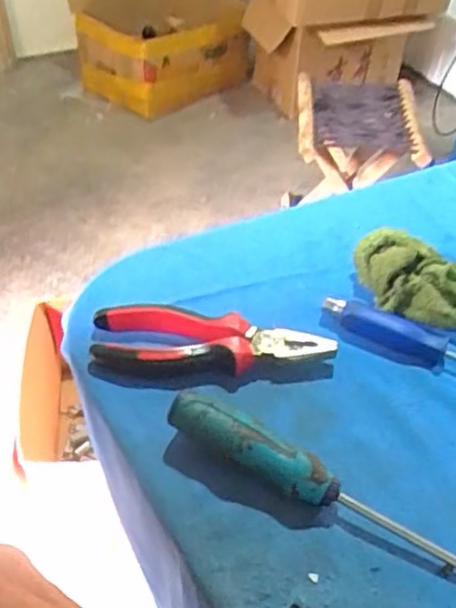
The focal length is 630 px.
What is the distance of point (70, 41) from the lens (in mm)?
2275

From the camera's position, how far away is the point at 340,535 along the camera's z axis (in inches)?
13.06

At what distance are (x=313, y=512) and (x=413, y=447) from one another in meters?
0.09

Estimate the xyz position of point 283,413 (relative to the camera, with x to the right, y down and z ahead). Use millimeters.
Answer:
(37, 75, 407)

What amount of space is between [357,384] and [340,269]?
0.12 metres

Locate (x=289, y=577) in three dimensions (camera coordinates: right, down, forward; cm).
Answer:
(3.3, 14.7, 31.1)

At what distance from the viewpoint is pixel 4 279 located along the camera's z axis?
150.9cm

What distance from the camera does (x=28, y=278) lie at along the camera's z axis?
58.64 inches

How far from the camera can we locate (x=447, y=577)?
31.4 cm

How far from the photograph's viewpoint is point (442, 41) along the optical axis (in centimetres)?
212.8

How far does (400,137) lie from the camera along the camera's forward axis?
4.734ft

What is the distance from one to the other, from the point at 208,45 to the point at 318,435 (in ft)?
6.25

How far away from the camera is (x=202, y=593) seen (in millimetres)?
307

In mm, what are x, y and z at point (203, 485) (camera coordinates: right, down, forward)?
(-14, 107, 354)

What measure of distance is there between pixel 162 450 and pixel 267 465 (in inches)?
2.71

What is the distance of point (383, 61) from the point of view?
202.6 cm
